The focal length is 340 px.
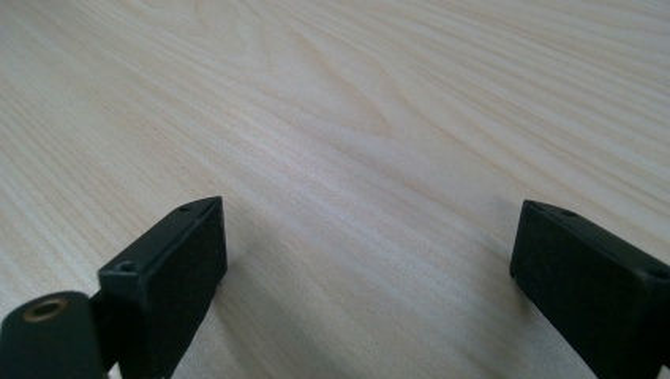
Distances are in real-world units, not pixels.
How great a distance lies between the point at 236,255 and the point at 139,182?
4.5 cm

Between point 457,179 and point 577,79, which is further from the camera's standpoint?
point 577,79

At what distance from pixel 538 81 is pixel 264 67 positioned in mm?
112

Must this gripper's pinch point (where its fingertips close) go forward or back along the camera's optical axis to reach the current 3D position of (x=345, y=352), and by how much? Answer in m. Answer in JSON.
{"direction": "back", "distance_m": 0.020}

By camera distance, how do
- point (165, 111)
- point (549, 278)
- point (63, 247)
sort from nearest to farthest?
point (549, 278) → point (63, 247) → point (165, 111)

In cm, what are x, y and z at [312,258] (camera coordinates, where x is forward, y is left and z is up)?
(10.5, 0.7, -2.1)

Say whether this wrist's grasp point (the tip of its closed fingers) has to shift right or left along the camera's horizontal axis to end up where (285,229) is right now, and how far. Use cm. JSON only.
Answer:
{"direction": "left", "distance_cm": 2.4}

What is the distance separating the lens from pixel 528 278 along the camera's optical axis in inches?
3.31

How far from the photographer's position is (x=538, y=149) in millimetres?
123

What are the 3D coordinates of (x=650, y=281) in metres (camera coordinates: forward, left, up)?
(0.055, -0.051, -0.015)

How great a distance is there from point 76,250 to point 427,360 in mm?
110

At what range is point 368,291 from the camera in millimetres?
100

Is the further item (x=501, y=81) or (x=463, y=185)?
(x=501, y=81)

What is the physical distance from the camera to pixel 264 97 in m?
0.135

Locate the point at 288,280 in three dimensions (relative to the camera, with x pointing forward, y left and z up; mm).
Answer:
(102, 13, -27)

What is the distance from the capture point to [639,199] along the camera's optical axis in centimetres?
11.3

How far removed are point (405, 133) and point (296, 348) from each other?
0.265 feet

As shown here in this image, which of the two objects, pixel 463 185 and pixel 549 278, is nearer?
pixel 549 278

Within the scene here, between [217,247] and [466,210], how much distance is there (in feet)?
0.254

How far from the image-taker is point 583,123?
0.419 feet

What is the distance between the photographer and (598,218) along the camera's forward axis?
0.110 m

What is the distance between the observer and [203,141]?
0.125 meters

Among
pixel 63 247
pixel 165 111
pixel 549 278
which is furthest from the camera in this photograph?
pixel 165 111

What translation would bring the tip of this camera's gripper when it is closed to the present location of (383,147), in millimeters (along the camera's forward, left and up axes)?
(11, -9, 24)

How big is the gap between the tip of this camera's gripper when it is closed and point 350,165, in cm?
1.9

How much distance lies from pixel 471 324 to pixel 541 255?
0.029 m

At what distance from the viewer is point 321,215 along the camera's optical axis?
0.365 feet
